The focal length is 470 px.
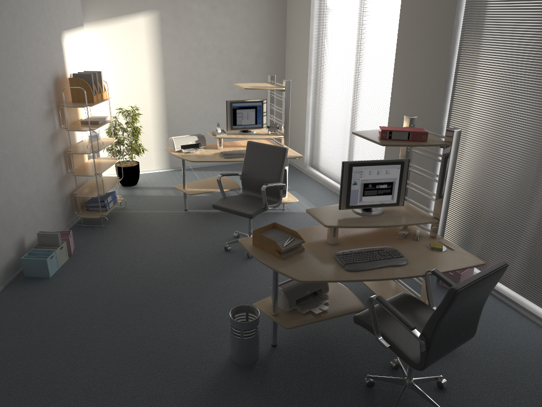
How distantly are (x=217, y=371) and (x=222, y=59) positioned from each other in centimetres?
513

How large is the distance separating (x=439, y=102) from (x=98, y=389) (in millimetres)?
3793

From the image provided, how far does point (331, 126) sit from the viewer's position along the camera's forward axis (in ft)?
21.6

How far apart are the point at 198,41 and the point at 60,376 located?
5149mm

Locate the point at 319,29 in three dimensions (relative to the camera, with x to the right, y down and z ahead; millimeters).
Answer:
(675, -2415, 6540)

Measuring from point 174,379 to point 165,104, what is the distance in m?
4.78

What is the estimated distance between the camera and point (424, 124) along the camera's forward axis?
474 cm

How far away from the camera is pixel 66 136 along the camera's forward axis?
5.25 m

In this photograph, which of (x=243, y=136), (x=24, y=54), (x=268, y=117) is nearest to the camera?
(x=24, y=54)

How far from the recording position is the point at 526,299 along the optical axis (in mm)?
4027

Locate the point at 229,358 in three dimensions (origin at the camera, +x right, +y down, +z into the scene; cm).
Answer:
(-29, 111, 336)

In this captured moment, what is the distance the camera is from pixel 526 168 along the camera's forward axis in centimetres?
381

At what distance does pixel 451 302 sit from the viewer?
7.67ft

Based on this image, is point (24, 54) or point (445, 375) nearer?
point (445, 375)

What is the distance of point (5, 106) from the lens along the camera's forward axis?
163 inches

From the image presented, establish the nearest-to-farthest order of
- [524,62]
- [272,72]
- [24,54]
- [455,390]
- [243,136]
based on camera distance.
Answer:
[455,390], [524,62], [24,54], [243,136], [272,72]

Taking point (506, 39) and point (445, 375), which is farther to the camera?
point (506, 39)

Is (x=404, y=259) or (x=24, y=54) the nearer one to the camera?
(x=404, y=259)

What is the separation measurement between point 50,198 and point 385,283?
351 cm

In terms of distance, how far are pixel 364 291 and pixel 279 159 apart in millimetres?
1543

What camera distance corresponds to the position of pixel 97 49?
640 centimetres

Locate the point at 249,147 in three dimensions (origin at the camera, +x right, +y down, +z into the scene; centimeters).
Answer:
(-23, -59, 495)

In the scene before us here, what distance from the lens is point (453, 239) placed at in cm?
467
